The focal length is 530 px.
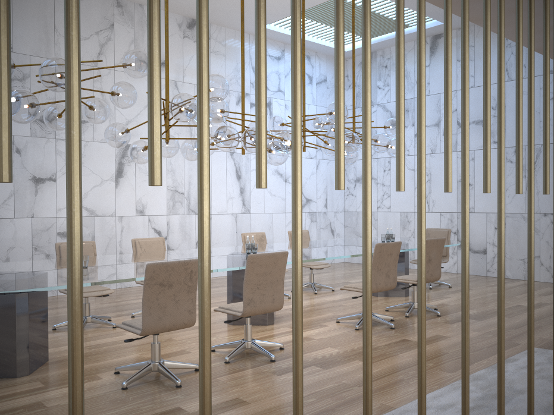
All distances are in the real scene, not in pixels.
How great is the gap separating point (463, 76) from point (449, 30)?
0.50 feet

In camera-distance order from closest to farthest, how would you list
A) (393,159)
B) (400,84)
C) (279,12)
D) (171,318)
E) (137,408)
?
1. (400,84)
2. (137,408)
3. (171,318)
4. (279,12)
5. (393,159)

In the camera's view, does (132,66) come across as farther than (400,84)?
Yes

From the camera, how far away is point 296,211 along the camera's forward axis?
1120 millimetres

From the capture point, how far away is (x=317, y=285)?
8763 millimetres

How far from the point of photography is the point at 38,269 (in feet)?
16.3

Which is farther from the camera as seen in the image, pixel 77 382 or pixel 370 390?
pixel 370 390

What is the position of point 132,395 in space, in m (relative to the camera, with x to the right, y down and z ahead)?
(-1.09, 1.42, 3.95)

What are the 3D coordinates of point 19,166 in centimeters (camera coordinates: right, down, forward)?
(-391, -63, 798)

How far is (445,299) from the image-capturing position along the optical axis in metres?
7.88

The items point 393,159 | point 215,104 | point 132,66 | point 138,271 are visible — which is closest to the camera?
point 138,271

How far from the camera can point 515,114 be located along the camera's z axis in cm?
998

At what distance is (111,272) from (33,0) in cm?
559

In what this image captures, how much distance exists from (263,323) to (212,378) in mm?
1933

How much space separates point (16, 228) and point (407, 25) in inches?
326

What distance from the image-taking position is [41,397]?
3916mm

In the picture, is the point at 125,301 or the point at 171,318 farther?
the point at 125,301

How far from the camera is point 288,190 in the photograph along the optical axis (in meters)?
11.8

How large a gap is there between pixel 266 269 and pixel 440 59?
26.5 feet

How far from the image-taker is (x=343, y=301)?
7.80m

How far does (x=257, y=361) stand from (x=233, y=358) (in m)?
0.25

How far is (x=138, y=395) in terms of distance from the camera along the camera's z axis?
396 centimetres

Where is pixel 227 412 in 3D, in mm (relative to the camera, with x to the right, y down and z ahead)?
(-344, 1416, 3620)
